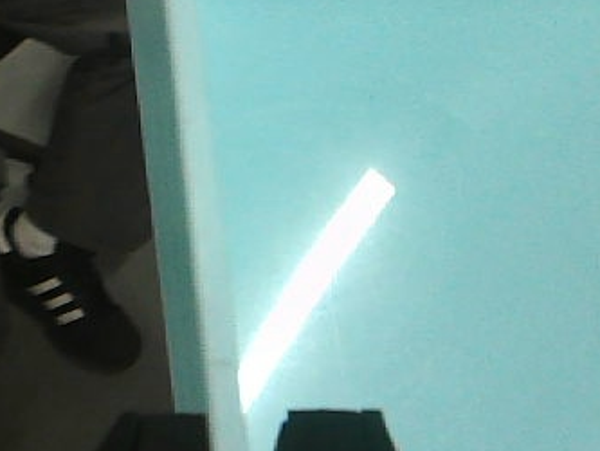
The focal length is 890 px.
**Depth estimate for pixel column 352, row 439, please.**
Roughly 10.3 cm.

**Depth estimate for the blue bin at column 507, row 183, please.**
Roughly 23.4 cm.

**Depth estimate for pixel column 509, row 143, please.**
Roughly 23.5 cm.

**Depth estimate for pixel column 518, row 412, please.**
Roughly 22.7 cm.

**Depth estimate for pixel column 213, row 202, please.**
Roughly 13.0 cm.

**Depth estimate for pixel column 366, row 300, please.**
Roughly 22.6 cm.

